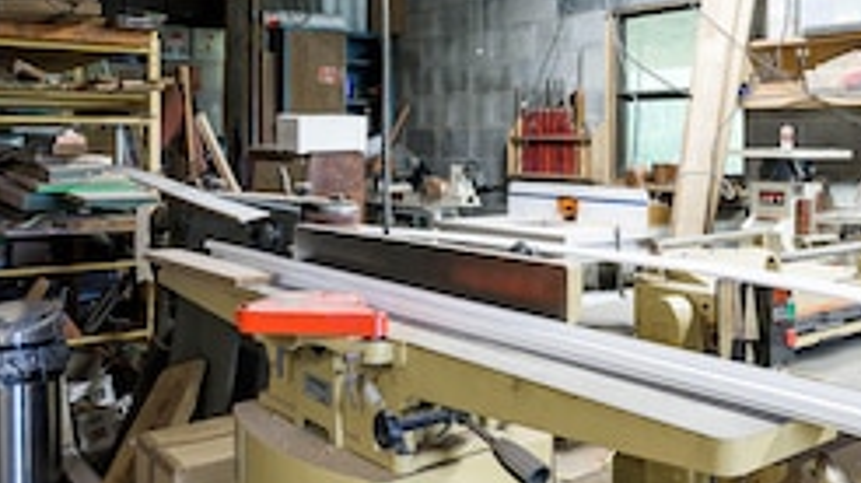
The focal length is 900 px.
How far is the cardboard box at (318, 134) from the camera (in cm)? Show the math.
Edge pixels: (267, 142), (368, 142)
Actual span ~ 38.7 cm
Span in the image = 368 - 267 = 101 px
Depth = focal length * actual span / span in the image = 900 * 38.7 / 101 = 344.9 cm
